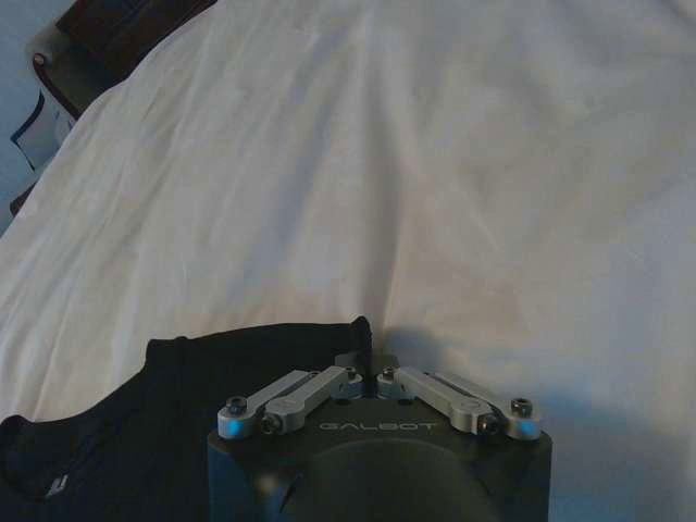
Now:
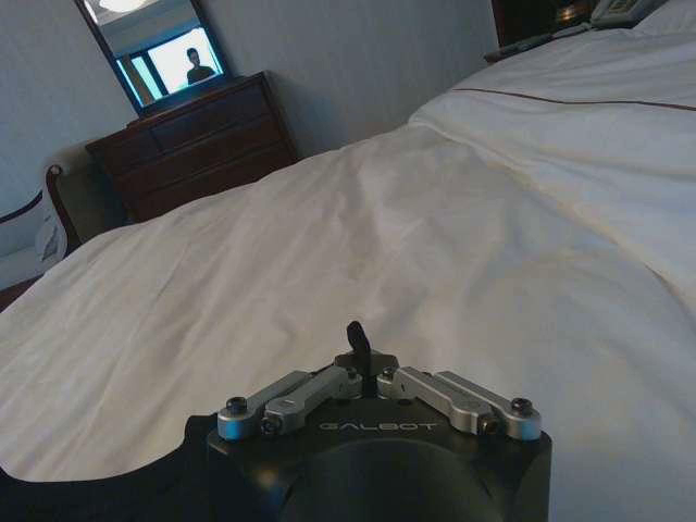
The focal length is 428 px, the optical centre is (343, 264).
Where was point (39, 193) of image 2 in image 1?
[39, 91]
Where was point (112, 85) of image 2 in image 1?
out of view
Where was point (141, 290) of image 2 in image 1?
[134, 118]
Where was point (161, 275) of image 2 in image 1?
[147, 101]
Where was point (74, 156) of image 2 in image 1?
[50, 39]
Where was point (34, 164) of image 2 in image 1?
[20, 63]
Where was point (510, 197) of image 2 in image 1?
out of view
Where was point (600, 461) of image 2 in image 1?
[473, 62]
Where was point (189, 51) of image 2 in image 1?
out of view
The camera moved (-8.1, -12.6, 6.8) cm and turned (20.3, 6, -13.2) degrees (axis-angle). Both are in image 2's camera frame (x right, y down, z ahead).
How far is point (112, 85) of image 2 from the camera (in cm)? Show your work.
Match in image 1: out of view, so can't triangulate
Depth: about 283.8 cm
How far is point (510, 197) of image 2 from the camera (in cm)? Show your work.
Match in image 1: out of view, so can't triangulate
Depth: about 55.4 cm
